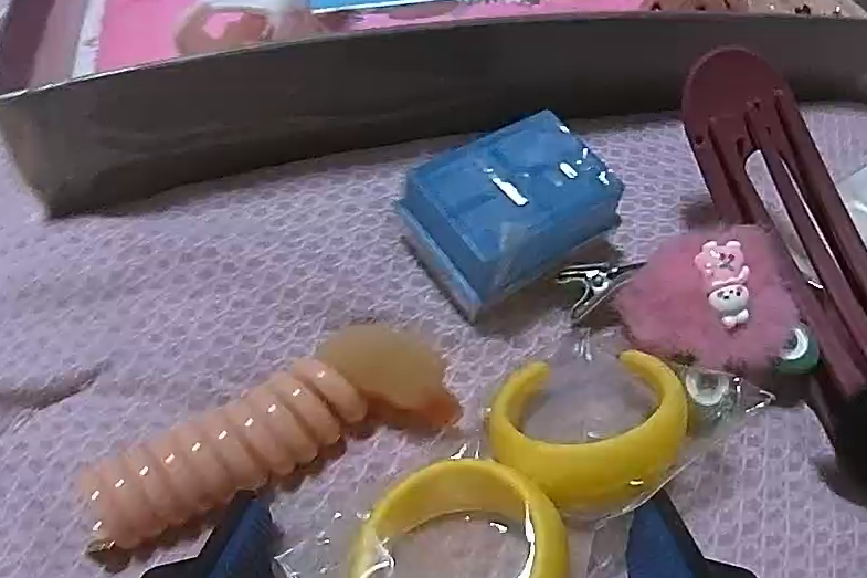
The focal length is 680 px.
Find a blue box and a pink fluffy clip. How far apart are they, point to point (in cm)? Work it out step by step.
Blue box: at (514, 210), depth ≈ 14.0 cm
Pink fluffy clip: at (712, 298), depth ≈ 12.6 cm
Offset in the image plane ≈ 4.2 cm
Depth offset = 14.0 − 12.6 = 1.4 cm
Distance = √(offset in the image plane² + depth offset²) = √(4.2² + 1.4²) = 4.4 cm
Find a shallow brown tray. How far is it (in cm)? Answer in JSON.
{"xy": [447, 122], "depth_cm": 17.4}
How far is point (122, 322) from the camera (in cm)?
14.0
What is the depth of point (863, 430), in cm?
11.7
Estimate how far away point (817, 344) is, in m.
0.128
